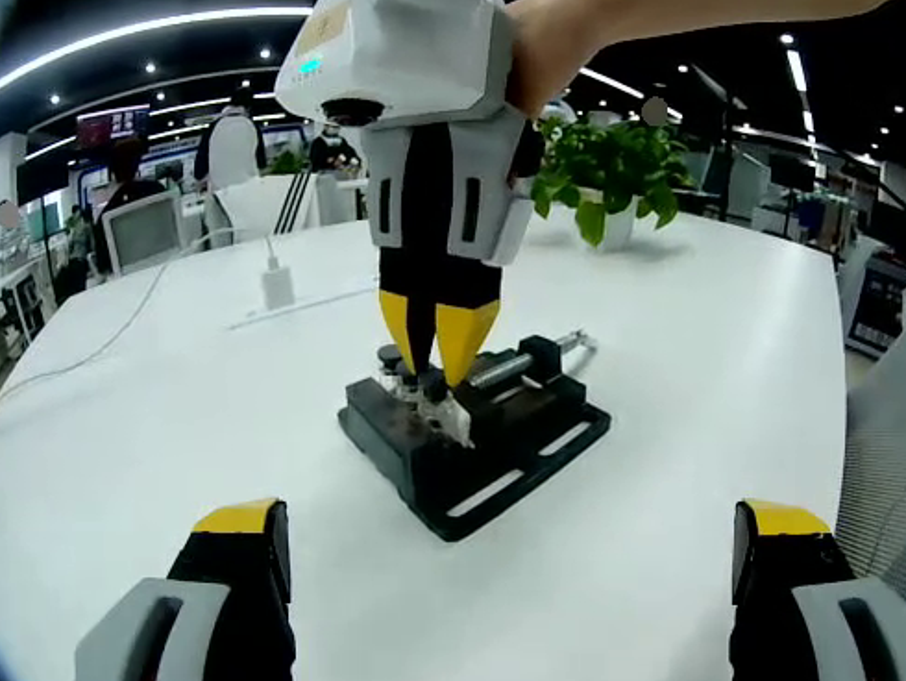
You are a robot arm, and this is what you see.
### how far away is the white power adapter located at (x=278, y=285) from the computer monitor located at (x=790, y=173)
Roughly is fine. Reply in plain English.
Estimated: 5.51 metres.

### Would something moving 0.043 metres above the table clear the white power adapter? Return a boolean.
False

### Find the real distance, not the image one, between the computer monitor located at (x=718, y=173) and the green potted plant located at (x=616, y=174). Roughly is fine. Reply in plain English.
About 1.41 metres.

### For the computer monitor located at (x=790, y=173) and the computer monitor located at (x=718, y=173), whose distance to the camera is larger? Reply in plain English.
The computer monitor located at (x=790, y=173) sits farther back.

